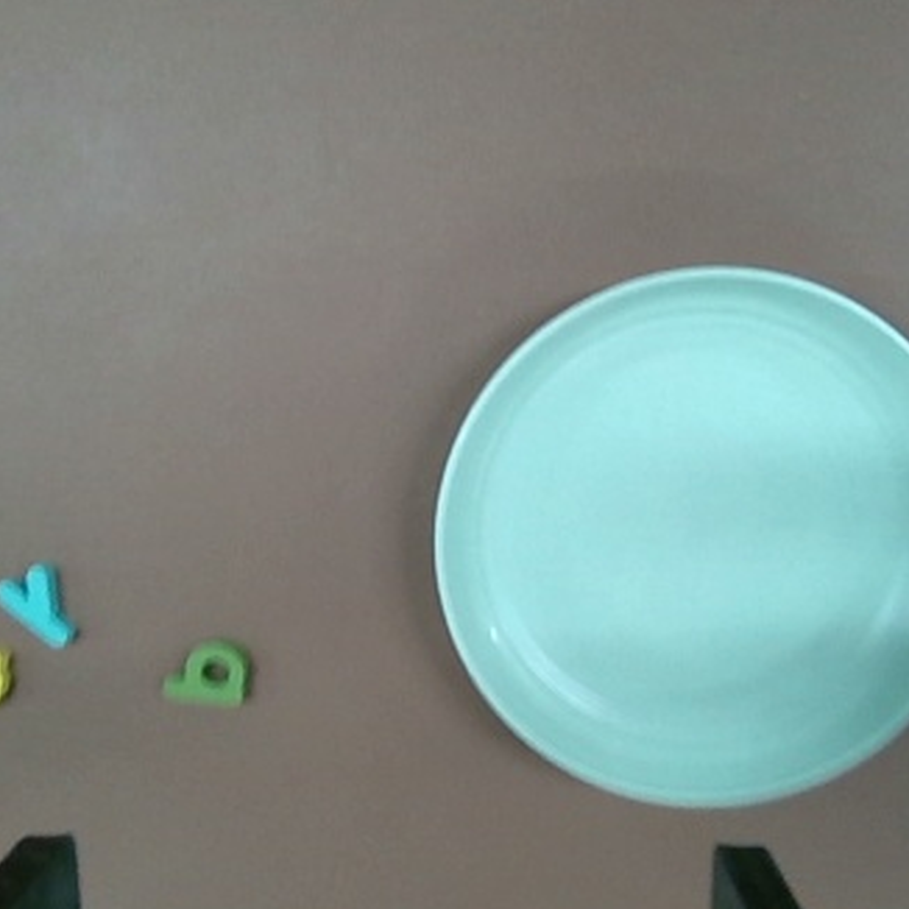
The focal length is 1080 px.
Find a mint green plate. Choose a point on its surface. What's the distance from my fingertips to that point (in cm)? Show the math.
Where the fingertips would meet: at (404, 868), depth ≈ 16.4 cm
Mint green plate: at (712, 506), depth ≈ 40.9 cm
Forward = object depth − fingertip depth = 40.9 − 16.4 = 24.5 cm
Right of the fingertips ≈ 10.0 cm
Down from the fingertips ≈ -4.8 cm
Total distance = √(forward² + right² + down²) = √(24.5² + 10.0² + (-4.8)²) = 26.9 cm
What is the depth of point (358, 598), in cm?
42.9
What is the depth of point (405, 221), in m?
0.404
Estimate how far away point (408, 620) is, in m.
0.429
